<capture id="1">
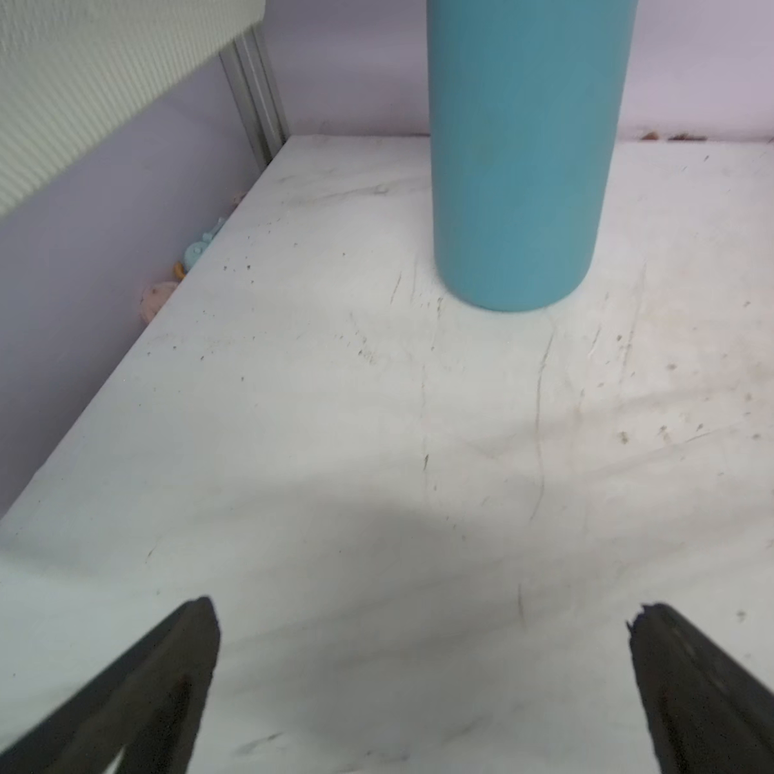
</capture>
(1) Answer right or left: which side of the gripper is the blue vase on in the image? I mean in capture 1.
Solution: Right
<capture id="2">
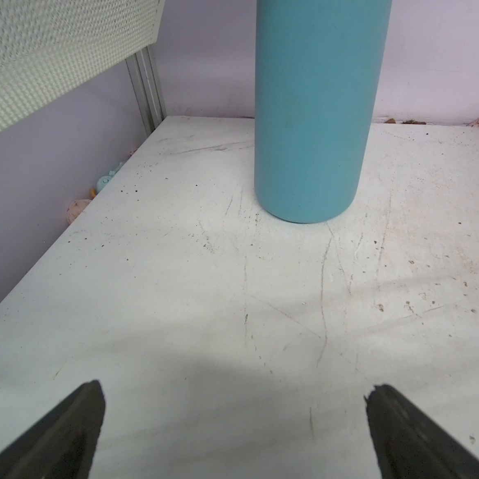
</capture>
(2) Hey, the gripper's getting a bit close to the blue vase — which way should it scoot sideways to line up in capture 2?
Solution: Right
